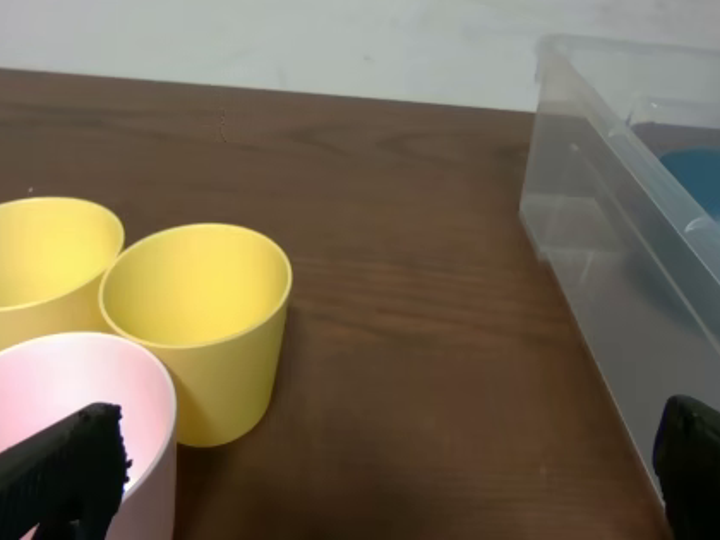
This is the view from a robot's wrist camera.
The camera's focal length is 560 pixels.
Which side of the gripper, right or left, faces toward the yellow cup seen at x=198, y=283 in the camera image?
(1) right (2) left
(2) left
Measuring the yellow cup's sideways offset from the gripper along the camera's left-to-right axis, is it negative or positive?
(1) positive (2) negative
(2) negative
